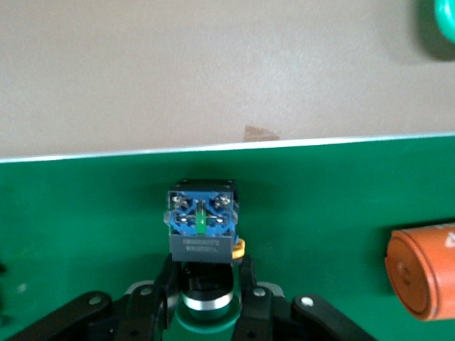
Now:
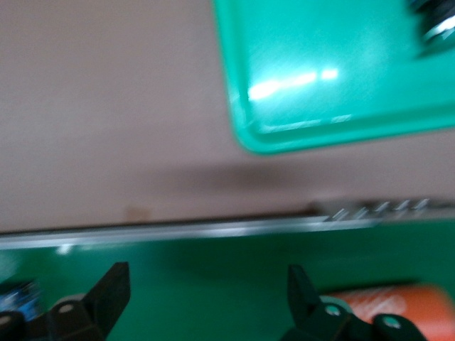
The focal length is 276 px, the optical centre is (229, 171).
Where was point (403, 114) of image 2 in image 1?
out of view
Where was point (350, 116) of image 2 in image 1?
out of view
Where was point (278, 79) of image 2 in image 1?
out of view
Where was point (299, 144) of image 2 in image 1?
out of view
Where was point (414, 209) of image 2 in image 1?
out of view
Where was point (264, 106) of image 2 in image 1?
out of view
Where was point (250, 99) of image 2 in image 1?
out of view
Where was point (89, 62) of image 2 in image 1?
out of view
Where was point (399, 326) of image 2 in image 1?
on the gripper
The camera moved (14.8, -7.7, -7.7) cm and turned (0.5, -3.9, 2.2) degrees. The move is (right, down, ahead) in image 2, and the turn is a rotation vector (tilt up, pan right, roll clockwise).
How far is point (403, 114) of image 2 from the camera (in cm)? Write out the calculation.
Same point in image 1: out of view, so can't triangulate
Depth ~ 24.9 cm
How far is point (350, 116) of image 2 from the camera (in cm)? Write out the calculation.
Same point in image 1: out of view, so can't triangulate
Depth ~ 25.9 cm
